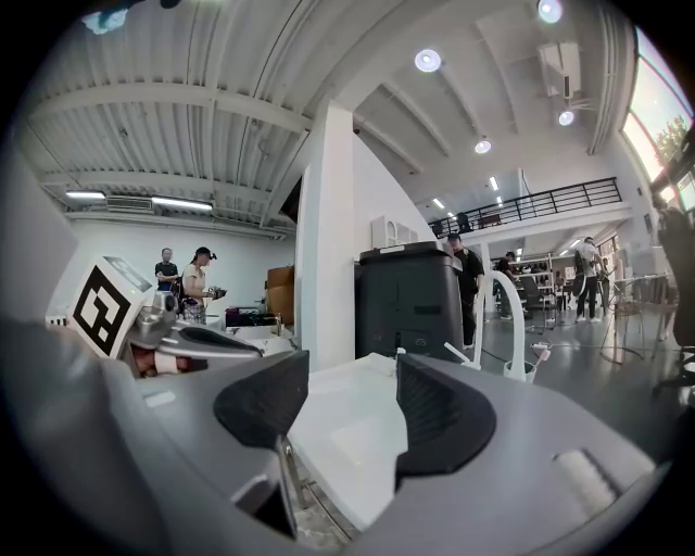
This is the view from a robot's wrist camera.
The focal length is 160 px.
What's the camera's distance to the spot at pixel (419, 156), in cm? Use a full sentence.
The spot at pixel (419, 156) is at a depth of 478 cm.
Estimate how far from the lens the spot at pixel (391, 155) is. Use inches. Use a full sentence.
The spot at pixel (391, 155) is at a depth of 188 in.
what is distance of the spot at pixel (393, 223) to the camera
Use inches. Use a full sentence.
Relative to the camera, the spot at pixel (393, 223) sits at a depth of 94 in.
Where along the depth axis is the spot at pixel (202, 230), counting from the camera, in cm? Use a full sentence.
Seen from the camera, the spot at pixel (202, 230) lies at a depth of 280 cm.
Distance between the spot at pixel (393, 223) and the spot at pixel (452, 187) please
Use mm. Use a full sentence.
Measured point to point, the spot at pixel (393, 223) and the spot at pixel (452, 187) are 4291 mm apart.
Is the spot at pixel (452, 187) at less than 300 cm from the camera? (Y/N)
N
